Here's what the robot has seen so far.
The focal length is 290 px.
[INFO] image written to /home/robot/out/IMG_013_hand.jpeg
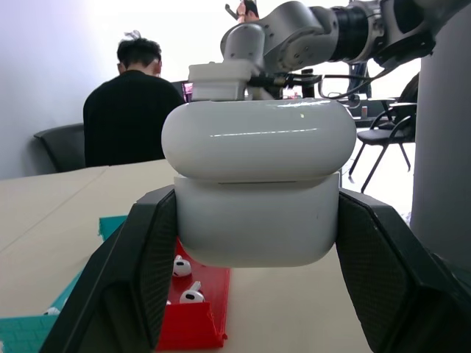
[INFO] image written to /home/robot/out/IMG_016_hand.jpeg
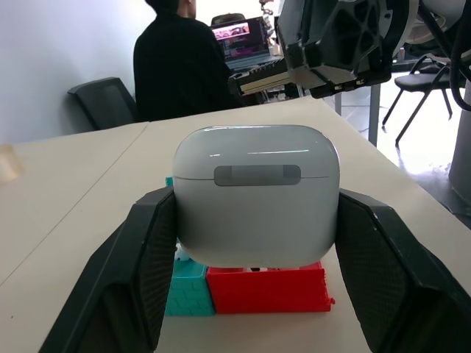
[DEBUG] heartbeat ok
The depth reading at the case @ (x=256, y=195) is 8.5 cm.
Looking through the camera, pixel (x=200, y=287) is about 18.6 cm away.
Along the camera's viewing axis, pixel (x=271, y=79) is 12.1 cm out.
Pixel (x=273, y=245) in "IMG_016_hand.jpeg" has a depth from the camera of 8.8 cm.
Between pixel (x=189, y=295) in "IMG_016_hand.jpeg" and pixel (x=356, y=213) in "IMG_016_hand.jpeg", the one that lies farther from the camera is pixel (x=189, y=295) in "IMG_016_hand.jpeg".
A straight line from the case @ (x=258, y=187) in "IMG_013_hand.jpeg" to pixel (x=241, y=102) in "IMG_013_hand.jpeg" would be 2.5 cm long.
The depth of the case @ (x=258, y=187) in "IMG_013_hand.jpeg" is 8.3 cm.
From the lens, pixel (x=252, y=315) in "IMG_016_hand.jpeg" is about 19.4 cm away.
